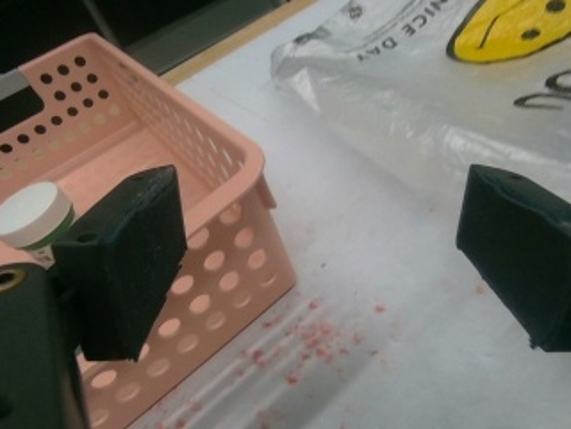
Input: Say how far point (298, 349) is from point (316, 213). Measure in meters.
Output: 0.083 m
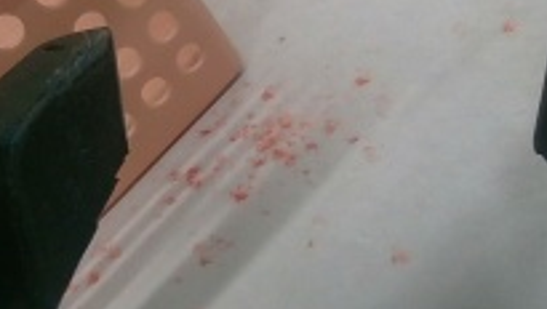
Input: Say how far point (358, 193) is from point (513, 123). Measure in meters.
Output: 0.044 m
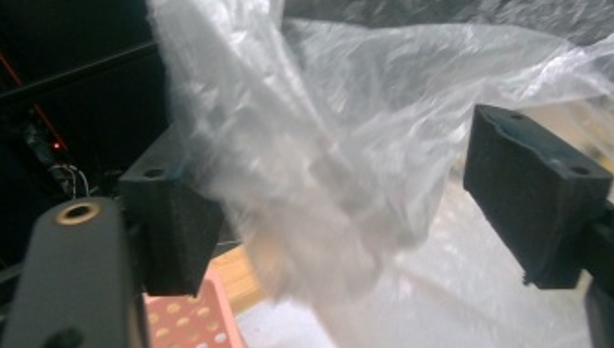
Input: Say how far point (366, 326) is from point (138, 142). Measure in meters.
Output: 1.568 m
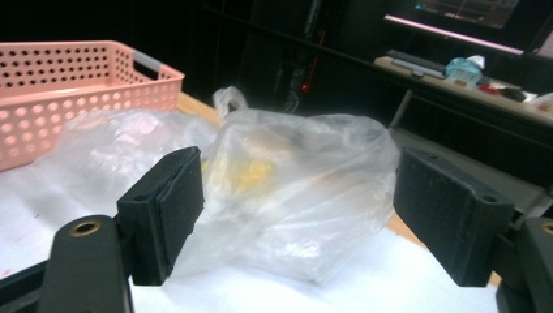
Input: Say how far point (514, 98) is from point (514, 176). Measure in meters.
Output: 0.543 m
